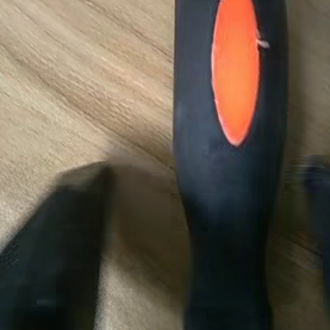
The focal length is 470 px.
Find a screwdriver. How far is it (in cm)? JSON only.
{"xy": [230, 149], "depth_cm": 9.1}
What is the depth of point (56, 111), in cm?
11.0
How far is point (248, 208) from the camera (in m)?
0.092
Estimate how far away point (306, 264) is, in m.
0.106
